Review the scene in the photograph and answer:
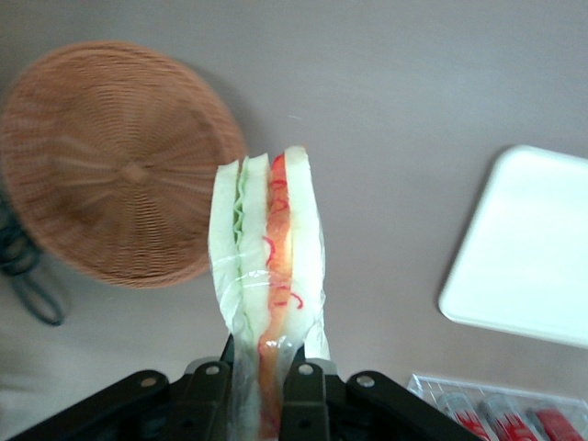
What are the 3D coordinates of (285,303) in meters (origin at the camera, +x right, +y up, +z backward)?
(-0.004, -0.029, -0.132)

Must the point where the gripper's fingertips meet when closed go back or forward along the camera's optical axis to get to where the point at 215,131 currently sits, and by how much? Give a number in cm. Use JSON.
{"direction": "forward", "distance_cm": 25.4}

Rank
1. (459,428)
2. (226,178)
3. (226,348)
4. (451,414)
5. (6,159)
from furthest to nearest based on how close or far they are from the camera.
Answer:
(451,414), (6,159), (226,178), (226,348), (459,428)

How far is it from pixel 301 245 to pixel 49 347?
0.623 m

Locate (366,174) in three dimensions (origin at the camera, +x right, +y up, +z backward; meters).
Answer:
(0.092, 0.067, -0.469)

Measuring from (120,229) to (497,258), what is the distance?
53.0cm

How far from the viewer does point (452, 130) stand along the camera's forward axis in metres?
0.448

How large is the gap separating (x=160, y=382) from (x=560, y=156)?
0.536m

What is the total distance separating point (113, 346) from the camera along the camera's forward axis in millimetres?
575

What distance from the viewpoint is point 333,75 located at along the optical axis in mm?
426

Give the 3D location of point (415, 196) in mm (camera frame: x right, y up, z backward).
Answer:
(160, 39, -479)

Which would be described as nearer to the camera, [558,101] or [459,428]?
[459,428]

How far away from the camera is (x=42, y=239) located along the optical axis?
1.470 feet

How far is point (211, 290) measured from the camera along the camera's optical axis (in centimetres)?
53.4

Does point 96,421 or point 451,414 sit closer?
point 96,421

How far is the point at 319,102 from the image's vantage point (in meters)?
0.437

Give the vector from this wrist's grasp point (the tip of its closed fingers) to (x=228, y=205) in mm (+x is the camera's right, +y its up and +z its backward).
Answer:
(-19, 62, 0)

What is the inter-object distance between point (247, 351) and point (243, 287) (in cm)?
2.4

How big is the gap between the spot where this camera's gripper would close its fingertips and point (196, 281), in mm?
392

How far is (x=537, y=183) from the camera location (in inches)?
18.46

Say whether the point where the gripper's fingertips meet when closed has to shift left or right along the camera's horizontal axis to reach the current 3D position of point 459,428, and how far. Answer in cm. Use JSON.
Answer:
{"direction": "right", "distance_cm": 5.3}

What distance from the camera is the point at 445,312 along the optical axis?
53.9cm

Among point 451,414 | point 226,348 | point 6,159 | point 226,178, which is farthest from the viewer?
point 451,414

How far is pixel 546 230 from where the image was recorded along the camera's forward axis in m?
0.493

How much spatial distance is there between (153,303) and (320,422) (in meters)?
0.516

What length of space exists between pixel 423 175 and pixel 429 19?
181 mm

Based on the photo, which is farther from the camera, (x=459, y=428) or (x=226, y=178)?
(x=226, y=178)
